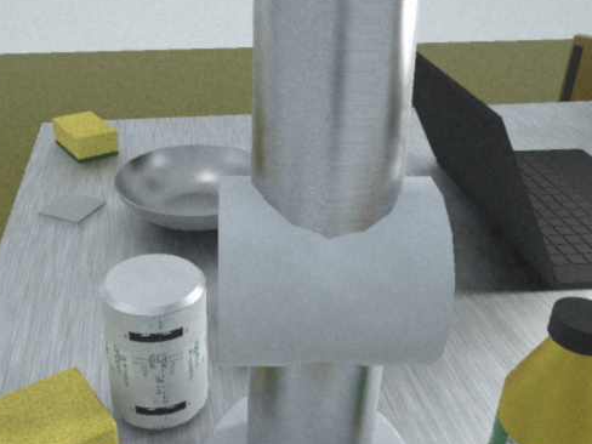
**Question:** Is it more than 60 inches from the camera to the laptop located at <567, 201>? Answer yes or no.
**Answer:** No

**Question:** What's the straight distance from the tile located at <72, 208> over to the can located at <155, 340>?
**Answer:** Approximately 14.8 inches.

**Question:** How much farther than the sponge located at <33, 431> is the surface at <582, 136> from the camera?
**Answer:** Roughly 24.2 inches farther from the camera.

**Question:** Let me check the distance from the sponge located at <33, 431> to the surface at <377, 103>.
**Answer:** My estimate is 12.4 inches.

